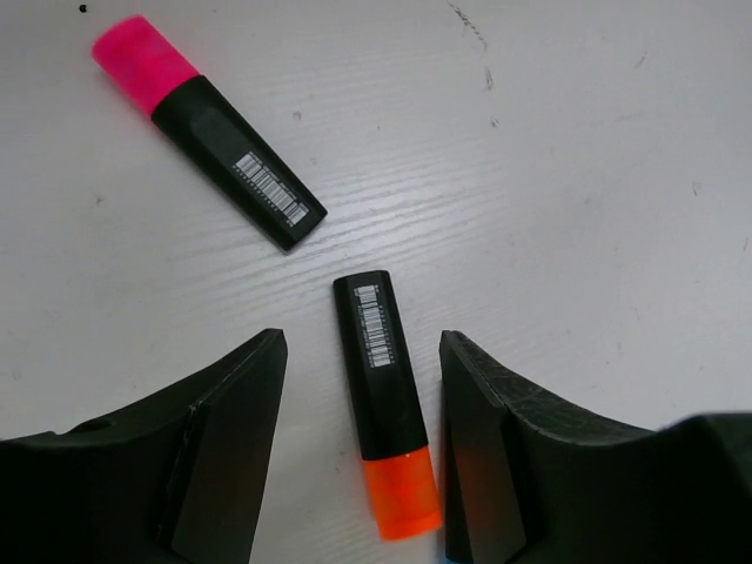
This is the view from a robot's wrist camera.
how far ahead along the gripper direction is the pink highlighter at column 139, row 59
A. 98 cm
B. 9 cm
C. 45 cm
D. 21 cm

B.

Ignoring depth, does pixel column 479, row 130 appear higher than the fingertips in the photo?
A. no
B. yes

B.

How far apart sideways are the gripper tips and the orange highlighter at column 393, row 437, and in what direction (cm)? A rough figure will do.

right by 1 cm

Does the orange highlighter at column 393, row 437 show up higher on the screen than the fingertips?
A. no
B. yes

A.

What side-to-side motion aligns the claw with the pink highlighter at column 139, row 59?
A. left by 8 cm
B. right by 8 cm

A.

